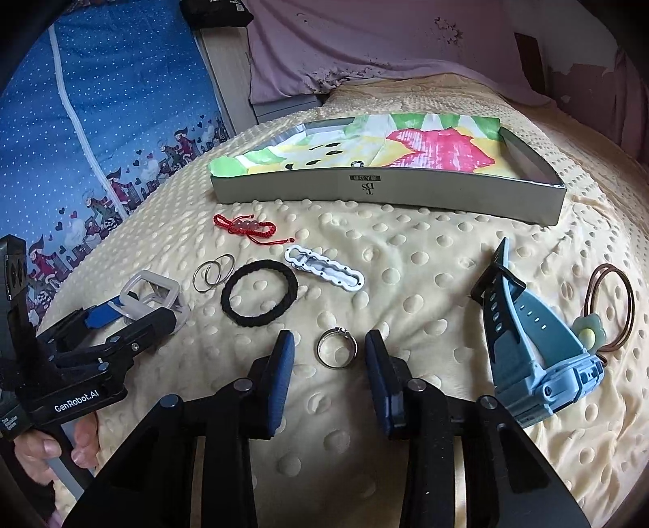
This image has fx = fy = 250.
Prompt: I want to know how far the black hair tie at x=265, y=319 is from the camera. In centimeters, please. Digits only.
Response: 13.7

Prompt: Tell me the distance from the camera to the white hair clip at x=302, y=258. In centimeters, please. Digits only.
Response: 16.1

